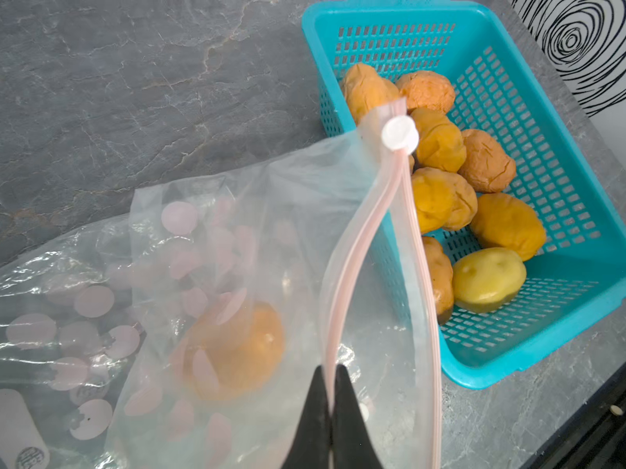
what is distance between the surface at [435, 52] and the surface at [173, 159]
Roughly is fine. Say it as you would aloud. three hundred forty-eight millimetres
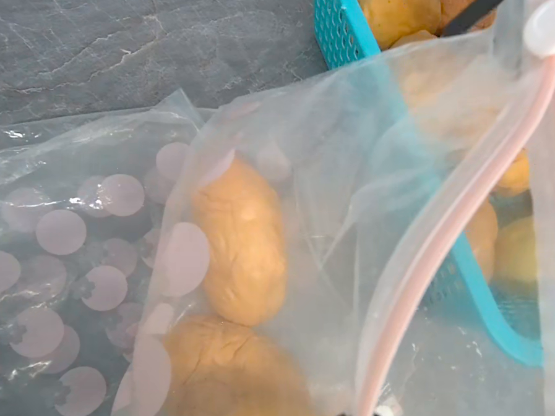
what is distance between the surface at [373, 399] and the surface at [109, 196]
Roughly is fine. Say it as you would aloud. two hundred thirty-seven millimetres
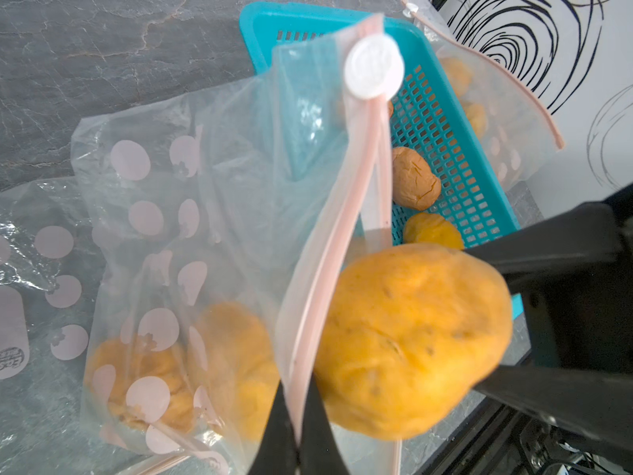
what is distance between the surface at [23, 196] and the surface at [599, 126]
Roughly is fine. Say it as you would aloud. eight hundred fifty-one millimetres
